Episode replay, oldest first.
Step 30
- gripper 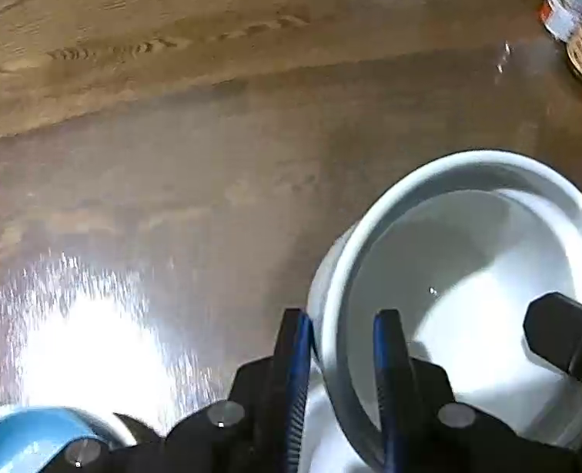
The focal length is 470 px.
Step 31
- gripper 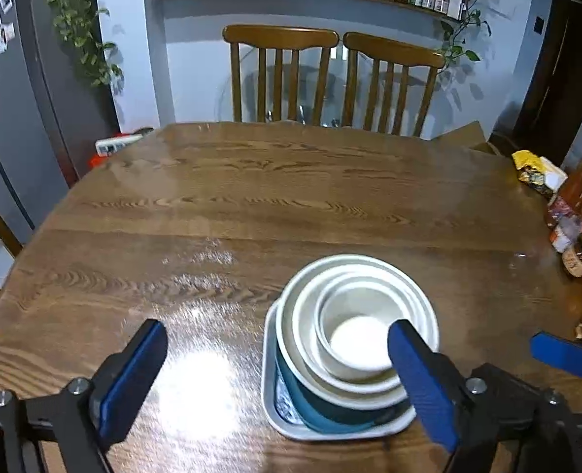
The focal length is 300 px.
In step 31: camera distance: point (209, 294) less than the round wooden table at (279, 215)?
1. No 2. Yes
2
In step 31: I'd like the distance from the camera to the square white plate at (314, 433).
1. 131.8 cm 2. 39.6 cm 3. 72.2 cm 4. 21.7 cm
4
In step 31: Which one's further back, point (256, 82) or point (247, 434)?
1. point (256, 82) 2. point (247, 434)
1
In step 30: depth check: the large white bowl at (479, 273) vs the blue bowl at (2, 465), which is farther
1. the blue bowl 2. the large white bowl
1
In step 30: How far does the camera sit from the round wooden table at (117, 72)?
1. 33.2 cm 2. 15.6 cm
1
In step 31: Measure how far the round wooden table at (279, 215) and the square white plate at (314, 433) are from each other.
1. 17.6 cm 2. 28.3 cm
2
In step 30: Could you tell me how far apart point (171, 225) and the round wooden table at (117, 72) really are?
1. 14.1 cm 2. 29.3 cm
1
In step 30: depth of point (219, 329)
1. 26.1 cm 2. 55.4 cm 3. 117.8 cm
1
